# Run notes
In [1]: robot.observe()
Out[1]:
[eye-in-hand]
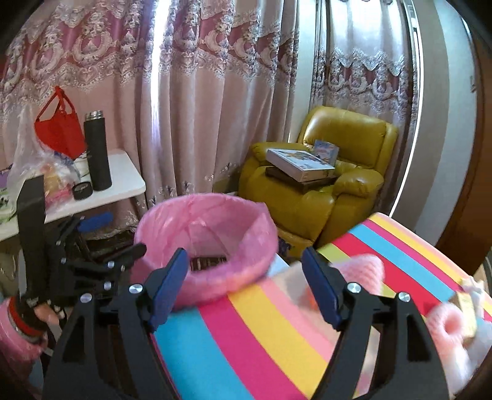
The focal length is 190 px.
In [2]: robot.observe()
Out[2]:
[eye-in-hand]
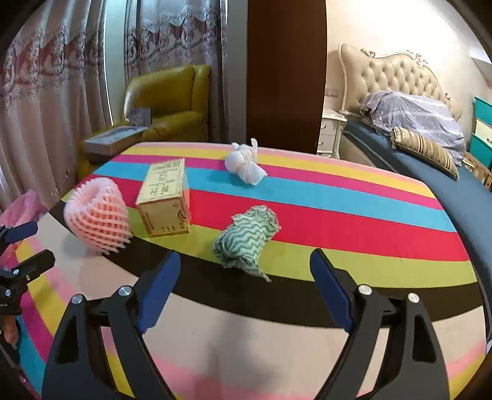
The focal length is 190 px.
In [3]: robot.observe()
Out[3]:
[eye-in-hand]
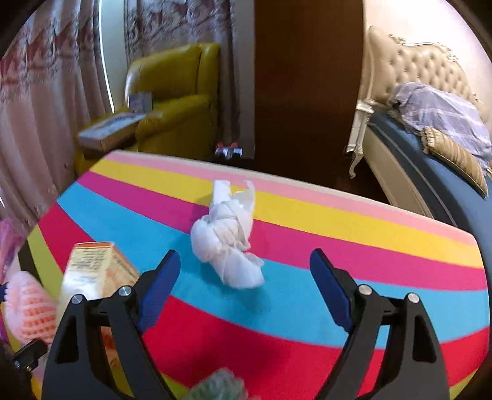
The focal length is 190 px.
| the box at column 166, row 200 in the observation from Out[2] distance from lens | 173 millimeters |
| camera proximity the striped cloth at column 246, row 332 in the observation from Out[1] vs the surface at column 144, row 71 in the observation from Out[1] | the striped cloth at column 246, row 332 in the observation from Out[1] |
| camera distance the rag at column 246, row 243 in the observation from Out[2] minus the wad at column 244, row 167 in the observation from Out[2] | -123 millimeters |
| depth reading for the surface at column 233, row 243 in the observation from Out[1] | 427 millimeters |
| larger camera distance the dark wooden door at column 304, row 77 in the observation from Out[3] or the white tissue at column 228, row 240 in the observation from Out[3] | the dark wooden door |
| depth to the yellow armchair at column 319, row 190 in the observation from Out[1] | 1044 millimeters |
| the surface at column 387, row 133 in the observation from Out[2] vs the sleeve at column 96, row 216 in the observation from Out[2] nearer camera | the sleeve at column 96, row 216 in the observation from Out[2] |
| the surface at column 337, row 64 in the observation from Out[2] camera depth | 1252 millimeters |
